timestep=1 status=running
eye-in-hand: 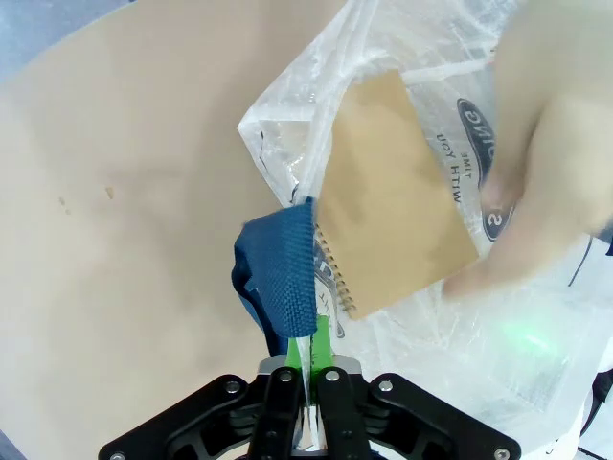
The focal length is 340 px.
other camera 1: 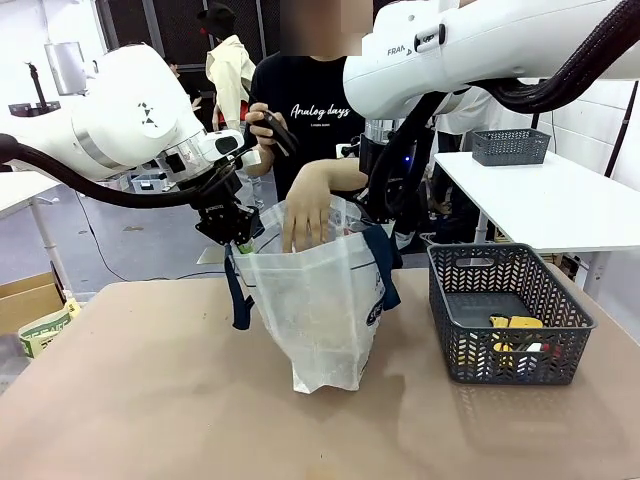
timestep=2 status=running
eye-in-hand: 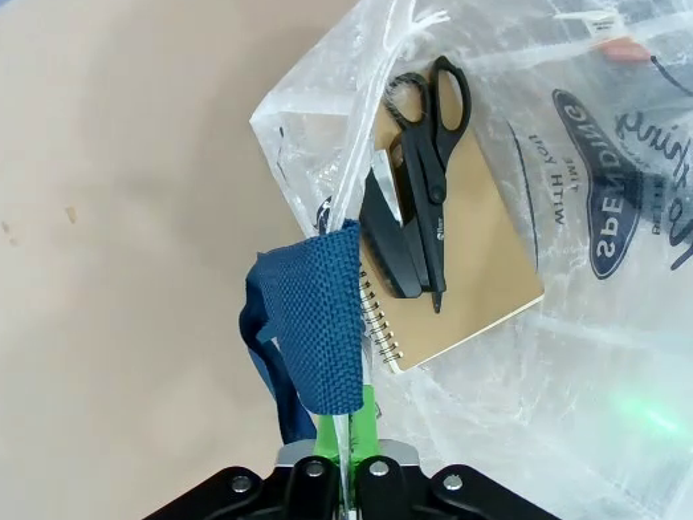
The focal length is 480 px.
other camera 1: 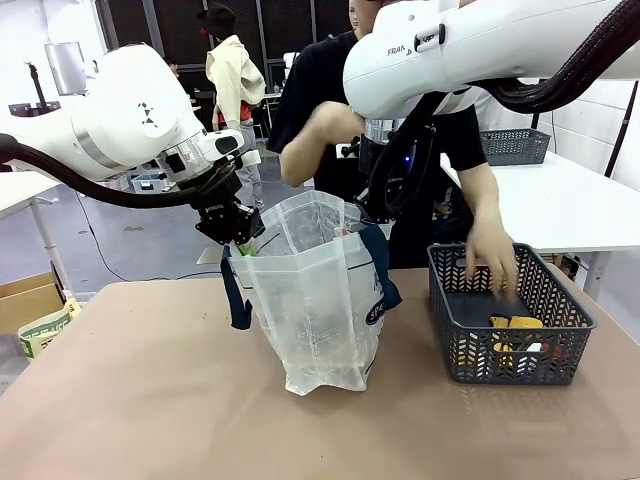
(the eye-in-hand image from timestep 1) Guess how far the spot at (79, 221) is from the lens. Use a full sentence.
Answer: The spot at (79, 221) sits 0.308 m from the camera.
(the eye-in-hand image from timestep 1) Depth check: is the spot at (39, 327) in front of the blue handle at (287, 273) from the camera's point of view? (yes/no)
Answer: No.
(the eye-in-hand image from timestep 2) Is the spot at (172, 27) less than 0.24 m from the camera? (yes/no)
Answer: No.
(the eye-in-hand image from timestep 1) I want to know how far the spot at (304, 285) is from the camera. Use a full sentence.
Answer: The camera is separated from the spot at (304, 285) by 0.125 m.
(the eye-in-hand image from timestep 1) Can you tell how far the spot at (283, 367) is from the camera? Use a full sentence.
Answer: The distance between the lens and the spot at (283, 367) is 0.110 m.
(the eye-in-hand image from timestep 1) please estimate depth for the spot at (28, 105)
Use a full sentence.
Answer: The distance from the camera to the spot at (28, 105) is 0.265 m.
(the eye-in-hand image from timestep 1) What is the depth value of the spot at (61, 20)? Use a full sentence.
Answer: The z-distance from the camera to the spot at (61, 20) is 0.254 m.
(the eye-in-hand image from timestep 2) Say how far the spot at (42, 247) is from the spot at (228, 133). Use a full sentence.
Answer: The spot at (42, 247) and the spot at (228, 133) sit about 0.168 m from each other.
